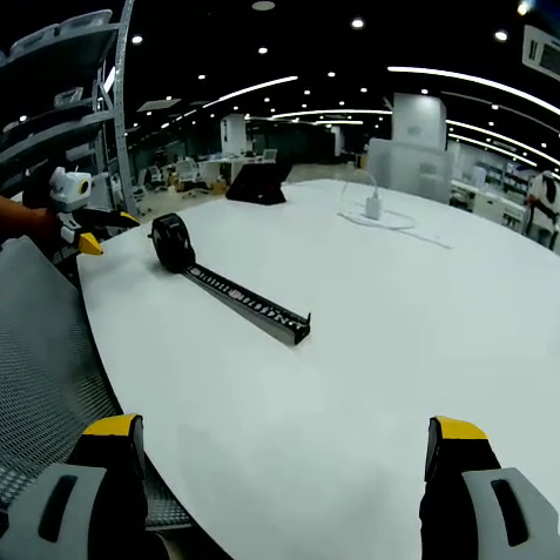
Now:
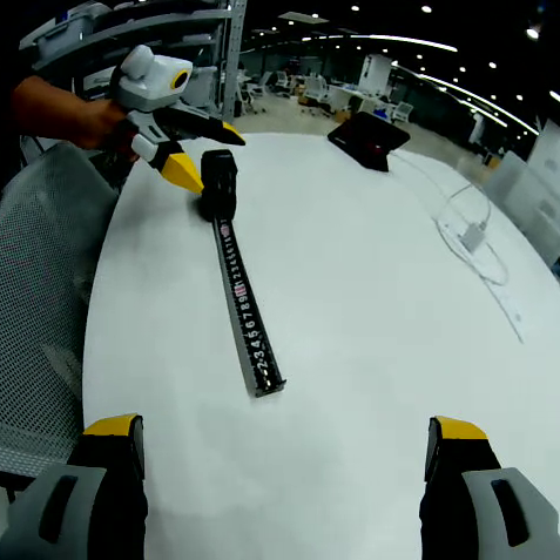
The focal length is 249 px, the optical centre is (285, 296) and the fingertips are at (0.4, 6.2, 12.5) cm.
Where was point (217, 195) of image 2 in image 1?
[178, 248]
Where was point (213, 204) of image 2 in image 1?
[174, 260]
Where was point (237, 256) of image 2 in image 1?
[219, 278]
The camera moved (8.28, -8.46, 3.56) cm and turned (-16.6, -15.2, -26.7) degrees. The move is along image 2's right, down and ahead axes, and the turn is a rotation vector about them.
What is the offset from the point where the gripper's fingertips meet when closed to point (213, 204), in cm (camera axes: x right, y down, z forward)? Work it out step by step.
In image 1: (174, 260)
Lens distortion: small
Without the rotation = (174, 260) rotated by (16.6, 15.2, 26.7) degrees = (282, 154)
Disparity in x = 282 - 213 = 69 px
Pixels from centre = 282 - 285 = -3 px
Depth = (focal length * move right - pixels from centre * move ahead) / disparity = (249 * 8.28 - (-3) * 3.56) / 69 = (2061.72 - (-10.68)) / 69 = 2072.4 / 69 = 30.0 cm
Right of the camera ~ -9.4 cm
Down from the camera ~ -11.9 cm
From the fingertips = (right, down, depth) - fingertips = (-9.4, -11.9, 30.0) - (0.4, 6.2, 12.5) = (-9.8, -18.1, 17.5) cm
Would the fingertips close on that exact spot? no
